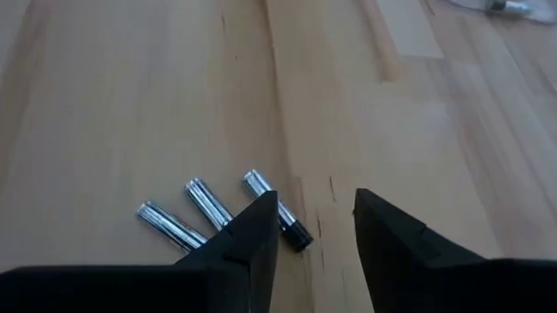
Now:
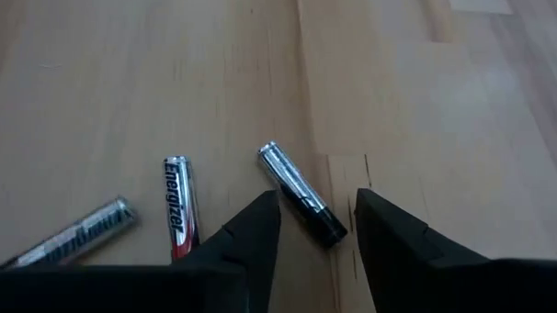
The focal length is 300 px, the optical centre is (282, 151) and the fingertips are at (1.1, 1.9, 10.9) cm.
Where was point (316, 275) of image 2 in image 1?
[293, 273]
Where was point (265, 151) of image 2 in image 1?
[248, 177]
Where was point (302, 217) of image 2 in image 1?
[282, 226]
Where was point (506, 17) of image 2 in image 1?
[439, 61]
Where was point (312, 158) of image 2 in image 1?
[287, 180]
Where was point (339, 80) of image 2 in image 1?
[308, 117]
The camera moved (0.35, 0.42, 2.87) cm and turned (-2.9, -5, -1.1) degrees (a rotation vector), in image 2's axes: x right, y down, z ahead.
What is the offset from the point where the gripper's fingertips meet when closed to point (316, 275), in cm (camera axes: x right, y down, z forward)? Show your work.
In image 1: (293, 273)
Lens distortion: small
With the camera's turn undone = (293, 273) rotated by (2.9, 5, 1.1) degrees = (317, 257)
Parallax in y = 257 − 275 = -18 px
Pixels from centre = 257 − 151 = 106 px
Depth = (focal length × move down − pixels from centre × move ahead) ÷ parallax = (300 × 0.42 − 106 × 2.87) ÷ (-18) = (126 − 304.22) ÷ (-18) = -178.22 ÷ (-18) = 9.9 cm
Right of the camera = (x − centre x) × depth ÷ focal length = (316 − 282) × 9.9 ÷ 300 = 1.1 cm
Down from the camera = (y − centre y) × depth ÷ focal length = (275 − 151) × 9.9 ÷ 300 = 4.1 cm
From the fingertips = (right, down, depth) − fingertips = (1.1, 4.1, 9.9) − (1.1, 1.9, 10.9) = (0.0, 2.2, -1.0) cm
Between the fingers? maybe
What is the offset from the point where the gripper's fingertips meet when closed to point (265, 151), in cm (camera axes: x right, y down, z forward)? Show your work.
In image 1: (248, 177)
Lens distortion: small
With the camera's turn undone = (248, 177) rotated by (2.9, 5, 1.1) degrees = (274, 161)
Parallax in y = 161 − 151 = 10 px
Pixels from centre = 161 − 151 = 10 px
Depth = (focal length × move down − pixels from centre × move ahead) ÷ parallax = (300 × 0.42 − 10 × 2.87) ÷ 10 = (126 − 28.7) ÷ 10 = 97.3 ÷ 10 = 9.7 cm
Right of the camera = (x − centre x) × depth ÷ focal length = (265 − 282) × 9.7 ÷ 300 = -0.5 cm
Down from the camera = (y − centre y) × depth ÷ focal length = (151 − 151) × 9.7 ÷ 300 = 0.0 cm
From the fingertips = (right, down, depth) − fingertips = (-0.5, 0.0, 9.7) − (1.1, 1.9, 10.9) = (-1.6, -1.9, -1.2) cm
Between the fingers? no
